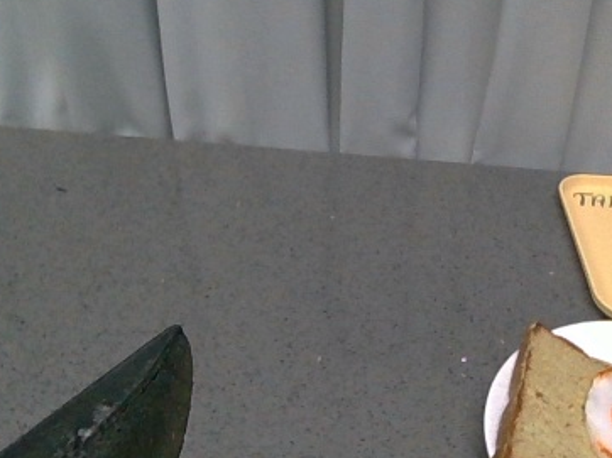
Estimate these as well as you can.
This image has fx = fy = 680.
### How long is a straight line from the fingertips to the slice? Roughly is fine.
approximately 29 centimetres

